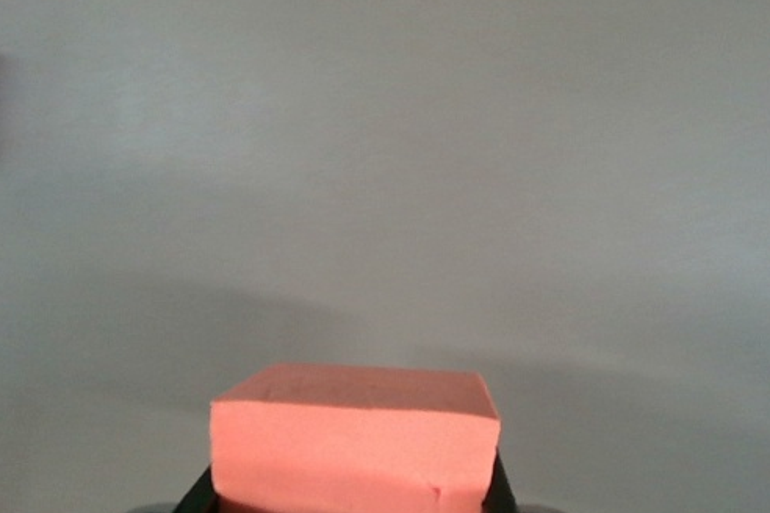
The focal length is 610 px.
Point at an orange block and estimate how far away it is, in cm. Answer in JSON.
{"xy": [351, 473], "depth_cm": 12.7}
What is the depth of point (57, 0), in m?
0.304
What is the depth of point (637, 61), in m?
0.285
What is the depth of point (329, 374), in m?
0.170
